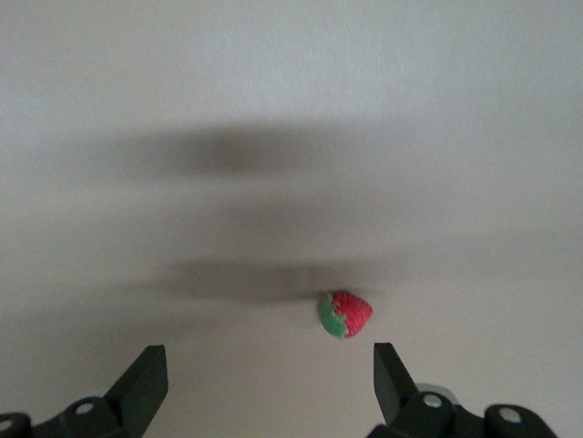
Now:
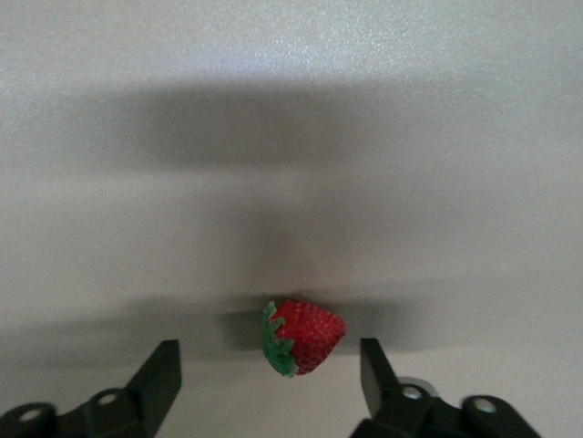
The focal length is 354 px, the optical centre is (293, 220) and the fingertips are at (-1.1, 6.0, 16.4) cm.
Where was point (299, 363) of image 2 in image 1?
[349, 328]
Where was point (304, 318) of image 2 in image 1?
[350, 303]
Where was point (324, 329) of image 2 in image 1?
[362, 309]
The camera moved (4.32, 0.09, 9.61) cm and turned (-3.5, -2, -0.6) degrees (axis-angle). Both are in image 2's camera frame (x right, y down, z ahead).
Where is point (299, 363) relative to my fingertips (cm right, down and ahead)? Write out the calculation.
Same point in image 1: (349, 328)
Lens distortion: small
With the camera's turn undone = (349, 328) rotated by (3.5, 2, 0.6) degrees = (360, 306)
Parallax in x = 360 - 299 = 61 px
Pixels from centre = 360 - 293 = 67 px
Depth = (focal length * move right - pixels from centre * move ahead) / parallax = (354 * 4.32 - 67 * 9.61) / 61 = (1529.28 - 643.87) / 61 = 885.41 / 61 = 14.5 cm
Right of the camera = (x - centre x) * depth / focal length = (299 - 293) * 14.5 / 354 = 0.2 cm
Down from the camera = (y - centre y) * depth / focal length = (363 - 220) * 14.5 / 354 = 5.9 cm
From the fingertips = (right, down, depth) - fingertips = (0.2, 5.9, 14.5) - (-1.1, 6.0, 16.4) = (1.3, -0.1, -1.9) cm
Between the fingers? yes
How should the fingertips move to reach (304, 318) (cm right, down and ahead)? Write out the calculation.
Same point in image 1: (350, 303)
Lens distortion: small
With the camera's turn undone = (350, 303) rotated by (3.5, 2, 0.6) degrees = (361, 282)
Parallax in x = 361 - 304 = 57 px
Pixels from centre = 361 - 293 = 68 px
Depth = (focal length * move right - pixels from centre * move ahead) / parallax = (354 * 4.32 - 68 * 9.61) / 57 = (1529.28 - 653.48) / 57 = 875.8 / 57 = 15.4 cm
Right of the camera = (x - centre x) * depth / focal length = (304 - 293) * 15.4 / 354 = 0.5 cm
Down from the camera = (y - centre y) * depth / focal length = (318 - 220) * 15.4 / 354 = 4.3 cm
From the fingertips = (right, down, depth) - fingertips = (0.5, 4.3, 15.4) - (-1.1, 6.0, 16.4) = (1.6, -1.7, -1.0) cm
Between the fingers? no
